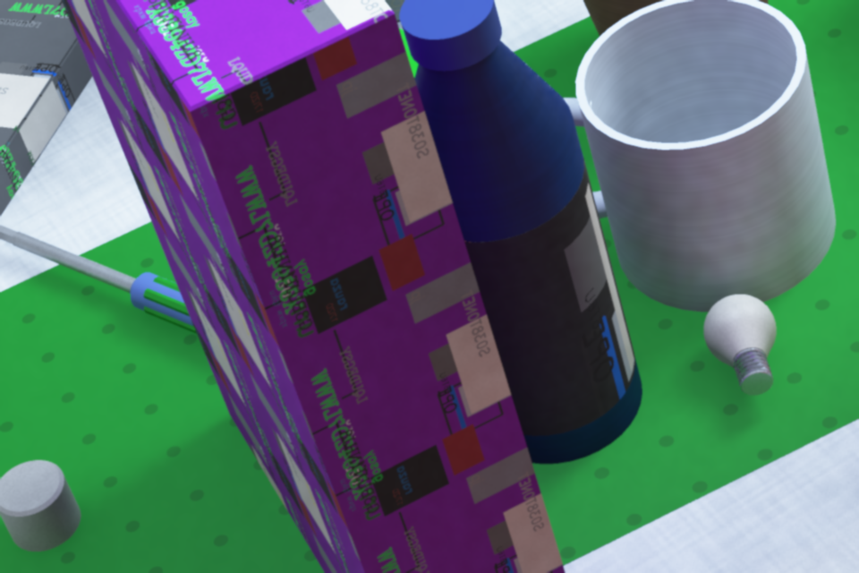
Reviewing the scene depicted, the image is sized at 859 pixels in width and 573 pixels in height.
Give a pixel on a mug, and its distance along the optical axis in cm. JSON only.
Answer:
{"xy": [717, 188], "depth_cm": 100.8}

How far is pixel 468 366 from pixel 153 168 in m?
0.131

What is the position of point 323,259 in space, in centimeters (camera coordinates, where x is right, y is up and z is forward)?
(-2.9, 0.7, 79.6)

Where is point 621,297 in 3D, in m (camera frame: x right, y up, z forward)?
(0.070, -0.004, 1.066)

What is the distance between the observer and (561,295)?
964 mm

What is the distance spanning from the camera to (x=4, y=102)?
119.7cm

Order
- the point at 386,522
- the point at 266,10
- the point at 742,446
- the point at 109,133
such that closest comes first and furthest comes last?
the point at 266,10 → the point at 386,522 → the point at 742,446 → the point at 109,133

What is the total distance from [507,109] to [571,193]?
1.62 inches

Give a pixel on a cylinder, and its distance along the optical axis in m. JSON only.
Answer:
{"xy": [38, 506], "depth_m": 1.028}

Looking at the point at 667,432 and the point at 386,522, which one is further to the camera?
the point at 667,432

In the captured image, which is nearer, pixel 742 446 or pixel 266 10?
pixel 266 10

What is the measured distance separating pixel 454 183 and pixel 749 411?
0.153 m

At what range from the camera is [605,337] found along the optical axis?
990mm

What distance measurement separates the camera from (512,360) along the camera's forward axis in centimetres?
98.1

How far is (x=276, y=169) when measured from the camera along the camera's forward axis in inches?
30.34

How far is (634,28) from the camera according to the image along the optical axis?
1.052 m

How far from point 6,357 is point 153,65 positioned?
363 millimetres

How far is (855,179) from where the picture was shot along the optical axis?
42.59 inches

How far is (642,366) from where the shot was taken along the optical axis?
1.040 m
